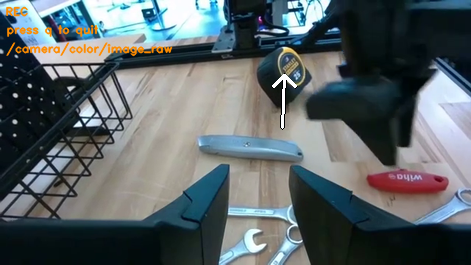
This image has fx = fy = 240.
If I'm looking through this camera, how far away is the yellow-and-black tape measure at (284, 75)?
Approximately 36.6 cm.
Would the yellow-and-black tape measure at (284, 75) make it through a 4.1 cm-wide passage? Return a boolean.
False
